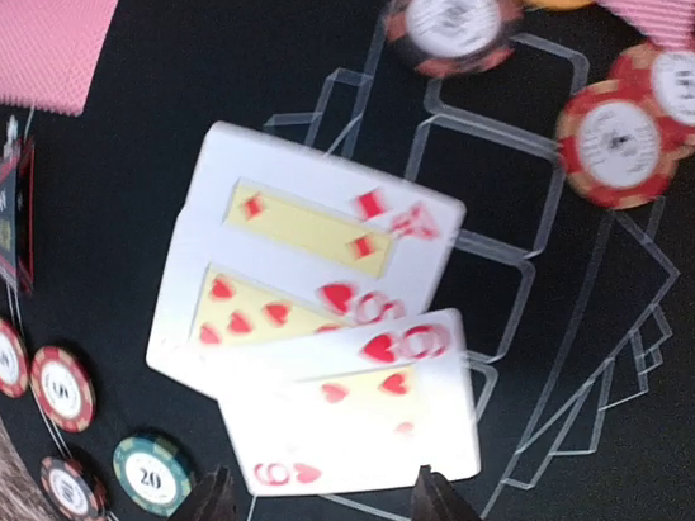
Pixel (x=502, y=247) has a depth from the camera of 129 millimeters.
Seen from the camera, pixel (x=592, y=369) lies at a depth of 127 millimeters.
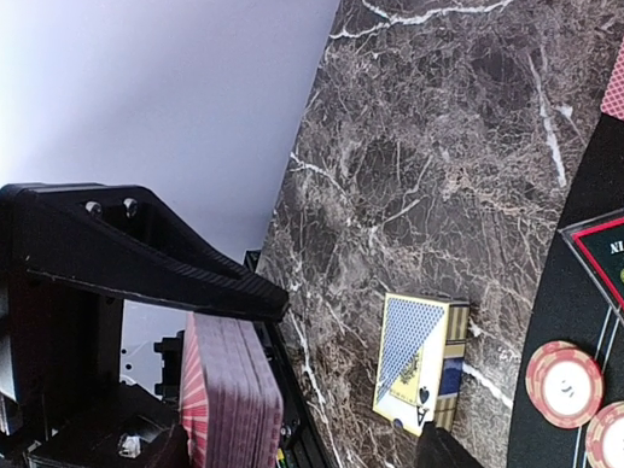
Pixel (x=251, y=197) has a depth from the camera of 588 millimeters.
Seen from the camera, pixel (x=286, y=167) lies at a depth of 583 millimeters.
